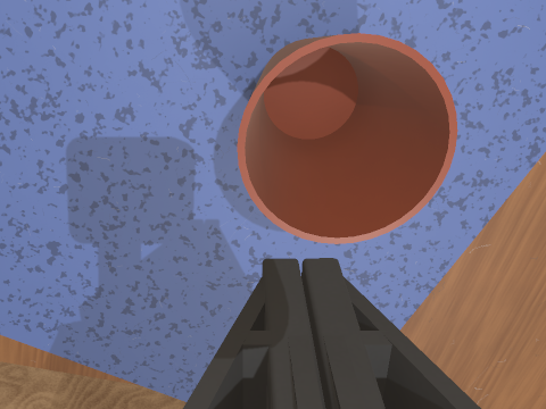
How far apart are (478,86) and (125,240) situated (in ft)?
0.77

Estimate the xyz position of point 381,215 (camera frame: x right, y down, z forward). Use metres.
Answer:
(0.047, 0.005, 0.217)

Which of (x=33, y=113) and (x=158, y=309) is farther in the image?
(x=158, y=309)

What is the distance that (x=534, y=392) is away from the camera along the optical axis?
1.323ft

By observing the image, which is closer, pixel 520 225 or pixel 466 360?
pixel 520 225

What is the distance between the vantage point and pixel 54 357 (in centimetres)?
35.7

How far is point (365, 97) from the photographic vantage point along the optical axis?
0.27 m

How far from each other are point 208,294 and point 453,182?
17.7 centimetres

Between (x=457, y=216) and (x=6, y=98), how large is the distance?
0.29 m

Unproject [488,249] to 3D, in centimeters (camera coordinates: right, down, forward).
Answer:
(14.5, 3.0, 34.3)

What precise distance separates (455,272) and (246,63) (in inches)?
7.98

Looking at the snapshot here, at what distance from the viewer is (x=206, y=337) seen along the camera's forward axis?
14.00 inches

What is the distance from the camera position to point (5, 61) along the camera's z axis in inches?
10.42

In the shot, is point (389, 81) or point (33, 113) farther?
point (33, 113)

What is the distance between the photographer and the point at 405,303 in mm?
355

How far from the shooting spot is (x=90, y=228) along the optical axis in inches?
12.28

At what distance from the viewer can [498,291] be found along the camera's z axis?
35.9 cm
